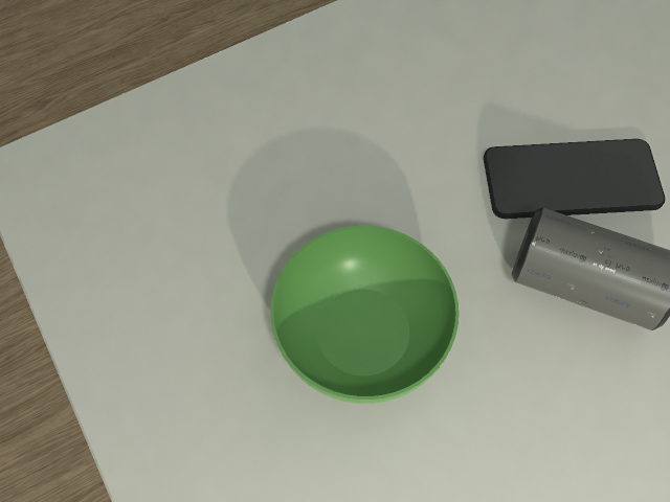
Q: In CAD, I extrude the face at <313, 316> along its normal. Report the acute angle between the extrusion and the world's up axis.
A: 34 deg
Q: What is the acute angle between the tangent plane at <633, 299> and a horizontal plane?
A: 55 deg
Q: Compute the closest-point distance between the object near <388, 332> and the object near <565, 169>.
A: 10 cm
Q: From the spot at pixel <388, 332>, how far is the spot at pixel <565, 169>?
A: 23 cm
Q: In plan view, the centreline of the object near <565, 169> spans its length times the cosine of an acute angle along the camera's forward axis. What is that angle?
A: 89 deg
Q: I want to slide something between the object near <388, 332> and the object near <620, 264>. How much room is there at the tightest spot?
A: 6 cm
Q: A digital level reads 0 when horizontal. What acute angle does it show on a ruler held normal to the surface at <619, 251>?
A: 86 deg
